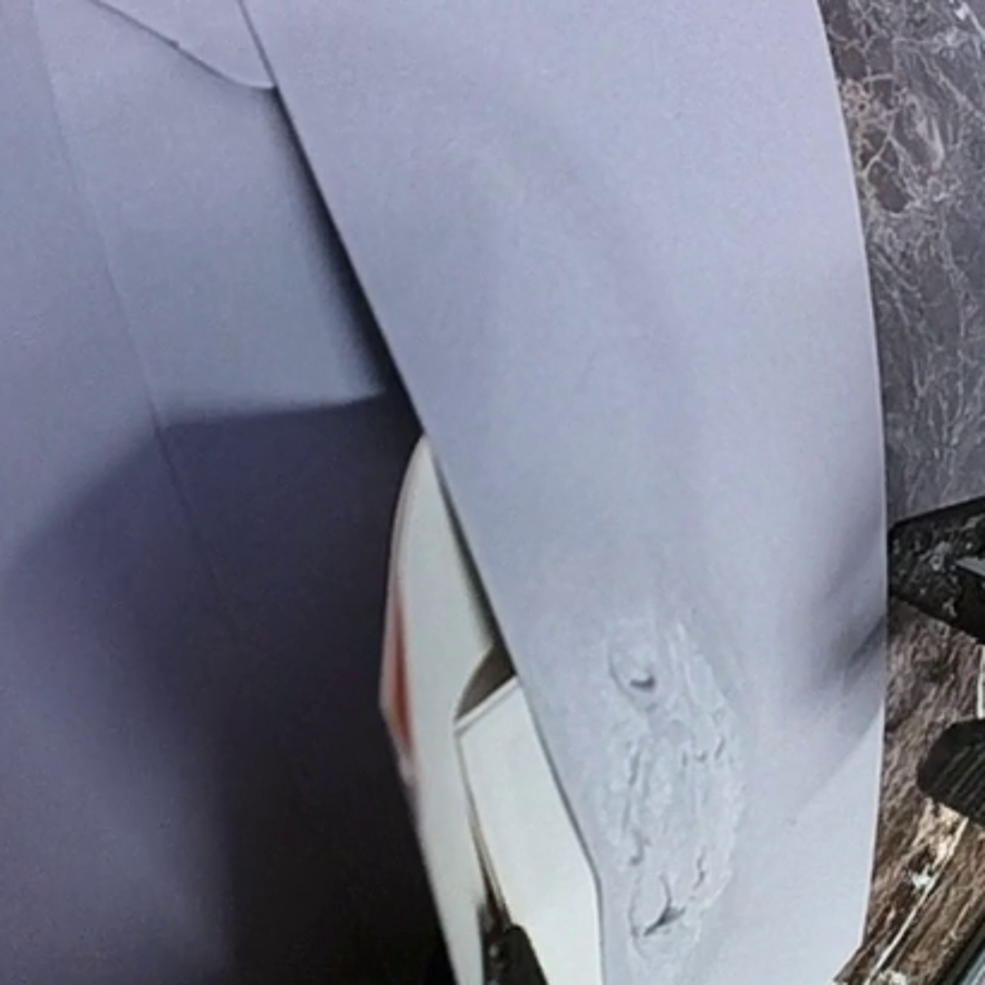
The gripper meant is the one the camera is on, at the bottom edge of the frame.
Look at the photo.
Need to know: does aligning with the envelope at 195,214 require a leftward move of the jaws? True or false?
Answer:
true
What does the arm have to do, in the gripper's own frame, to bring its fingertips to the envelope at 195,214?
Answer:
2.5 cm to the left; 8.5 cm up; 0.6 cm forward
